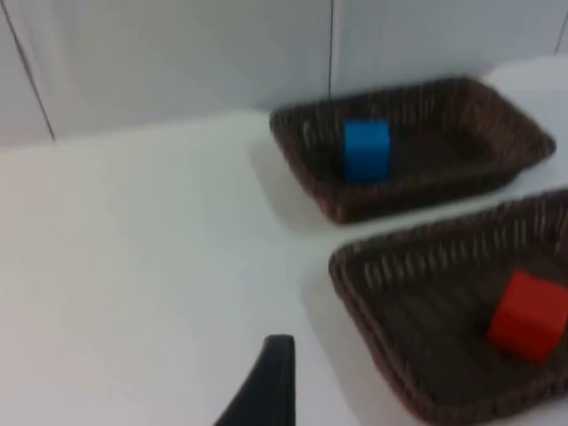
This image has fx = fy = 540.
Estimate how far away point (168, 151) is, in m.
0.718
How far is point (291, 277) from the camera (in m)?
0.547
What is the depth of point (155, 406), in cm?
44.3
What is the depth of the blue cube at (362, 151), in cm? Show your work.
Real size ≈ 5.0 cm
Edges: (344, 151), (390, 151)
Apparent size = 390 - 344 = 46 px
Depth = focal length * real size / apparent size = 540 * 5.0 / 46 = 58.7 cm
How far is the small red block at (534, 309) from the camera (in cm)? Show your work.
Real size ≈ 6.6 cm
Edges: (515, 353), (548, 281)
Apparent size = sqrt((548 - 515)^2 + (353 - 281)^2) = 79 px
Depth = focal length * real size / apparent size = 540 * 6.6 / 79 = 45.1 cm
